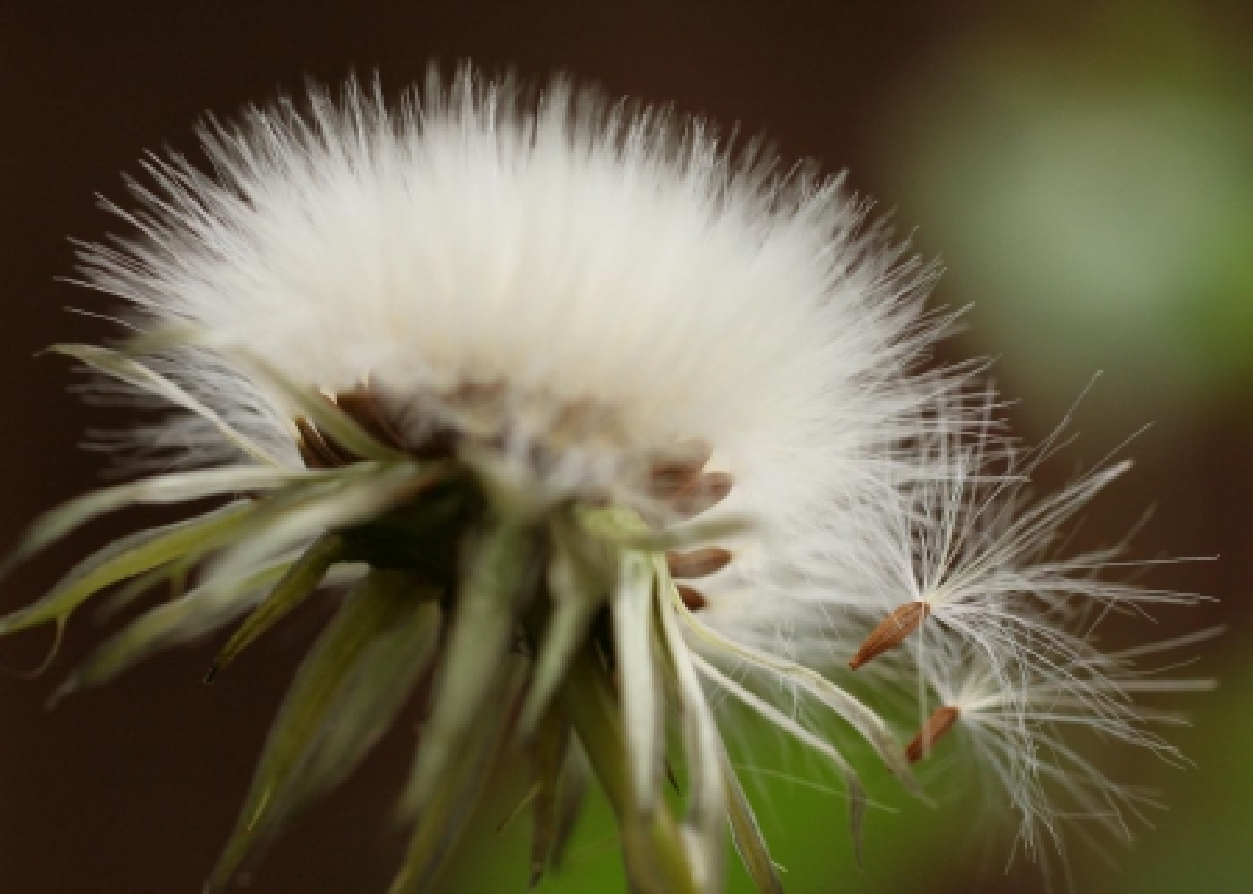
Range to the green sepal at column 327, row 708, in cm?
8.0cm.
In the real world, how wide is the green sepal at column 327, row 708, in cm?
0.3cm.
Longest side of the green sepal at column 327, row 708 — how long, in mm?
13mm.
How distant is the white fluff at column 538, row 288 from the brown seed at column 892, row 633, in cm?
1.8cm.
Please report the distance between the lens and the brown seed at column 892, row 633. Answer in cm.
8.4cm.
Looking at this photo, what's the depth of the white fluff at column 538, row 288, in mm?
80mm.
